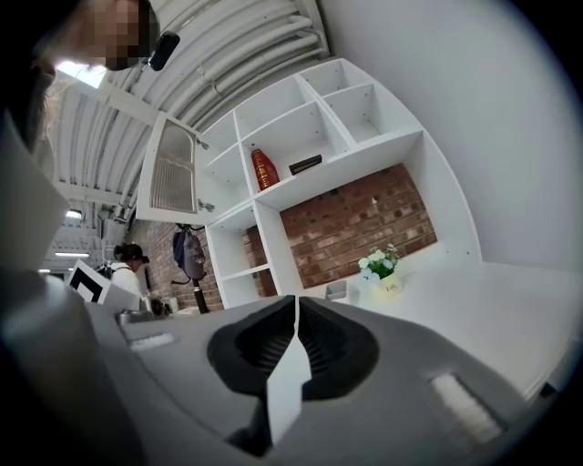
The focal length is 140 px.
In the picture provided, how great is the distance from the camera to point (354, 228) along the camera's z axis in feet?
2.25

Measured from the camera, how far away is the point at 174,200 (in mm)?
472

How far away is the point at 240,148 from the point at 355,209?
0.65m

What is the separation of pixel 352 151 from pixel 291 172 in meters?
0.22

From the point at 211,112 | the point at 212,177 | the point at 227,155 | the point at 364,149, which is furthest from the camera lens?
the point at 211,112

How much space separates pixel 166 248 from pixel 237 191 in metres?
1.60

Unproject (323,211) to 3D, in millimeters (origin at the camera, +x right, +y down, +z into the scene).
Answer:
(167, -107, 744)

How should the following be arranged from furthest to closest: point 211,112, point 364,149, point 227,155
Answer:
point 211,112, point 227,155, point 364,149

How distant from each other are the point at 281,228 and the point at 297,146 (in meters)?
0.49

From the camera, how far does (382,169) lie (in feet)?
2.13

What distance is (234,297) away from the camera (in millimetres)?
586

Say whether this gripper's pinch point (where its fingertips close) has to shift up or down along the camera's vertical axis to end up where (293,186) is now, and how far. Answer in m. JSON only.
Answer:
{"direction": "up", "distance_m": 0.231}

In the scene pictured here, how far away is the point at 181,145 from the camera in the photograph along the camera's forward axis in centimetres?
56.2

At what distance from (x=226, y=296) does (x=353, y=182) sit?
2.805 ft

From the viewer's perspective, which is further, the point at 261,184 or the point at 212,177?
the point at 212,177

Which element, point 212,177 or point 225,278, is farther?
point 212,177

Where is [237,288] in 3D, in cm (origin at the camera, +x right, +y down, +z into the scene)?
(-27.7, 28.2, 62.3)

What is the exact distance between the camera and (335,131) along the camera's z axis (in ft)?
1.53

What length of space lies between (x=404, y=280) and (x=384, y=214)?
340 millimetres

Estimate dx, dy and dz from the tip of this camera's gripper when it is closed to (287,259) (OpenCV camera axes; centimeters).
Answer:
(-2.0, 7.7, 50.7)

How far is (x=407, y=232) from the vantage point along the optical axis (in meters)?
0.59

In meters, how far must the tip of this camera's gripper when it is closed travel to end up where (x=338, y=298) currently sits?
0.44

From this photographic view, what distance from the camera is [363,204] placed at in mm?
678

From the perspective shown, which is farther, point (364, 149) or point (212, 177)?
point (212, 177)

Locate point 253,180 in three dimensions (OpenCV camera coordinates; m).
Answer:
(-0.174, -0.221, 0.571)

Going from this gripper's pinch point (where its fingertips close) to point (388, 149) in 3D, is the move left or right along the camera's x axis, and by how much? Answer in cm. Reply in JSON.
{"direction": "right", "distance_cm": 38.1}

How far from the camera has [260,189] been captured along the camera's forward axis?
60.3cm
